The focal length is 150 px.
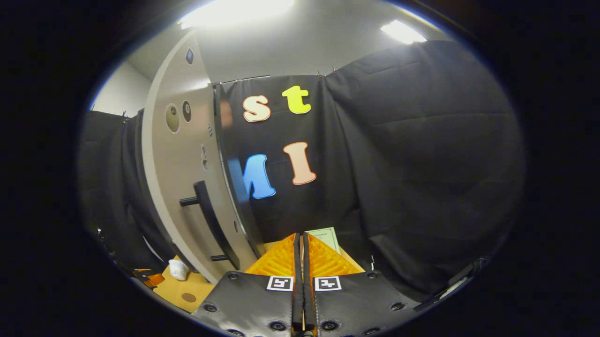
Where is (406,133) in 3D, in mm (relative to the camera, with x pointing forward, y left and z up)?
(632, -558, 232)

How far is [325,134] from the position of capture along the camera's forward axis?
1.00 metres

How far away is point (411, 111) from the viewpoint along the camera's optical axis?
57.5 centimetres

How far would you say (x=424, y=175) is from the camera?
567mm

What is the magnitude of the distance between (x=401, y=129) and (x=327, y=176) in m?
0.57

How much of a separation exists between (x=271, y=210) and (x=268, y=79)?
42.84 inches

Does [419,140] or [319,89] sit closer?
[419,140]

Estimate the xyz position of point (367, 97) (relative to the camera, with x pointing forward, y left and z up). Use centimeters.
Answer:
(78.5, -42.5, 54.5)

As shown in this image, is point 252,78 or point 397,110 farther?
point 252,78

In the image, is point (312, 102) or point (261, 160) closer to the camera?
point (261, 160)

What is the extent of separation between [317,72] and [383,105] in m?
0.77

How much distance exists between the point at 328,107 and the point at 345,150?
39.5 centimetres

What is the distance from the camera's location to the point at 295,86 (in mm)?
1008

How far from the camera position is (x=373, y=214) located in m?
0.83

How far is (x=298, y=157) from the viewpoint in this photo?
953 millimetres

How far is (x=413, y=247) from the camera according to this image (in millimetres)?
580

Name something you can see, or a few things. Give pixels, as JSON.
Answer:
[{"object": "black bar handle", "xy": [211, 222]}]

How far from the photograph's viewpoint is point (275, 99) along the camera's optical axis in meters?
0.95
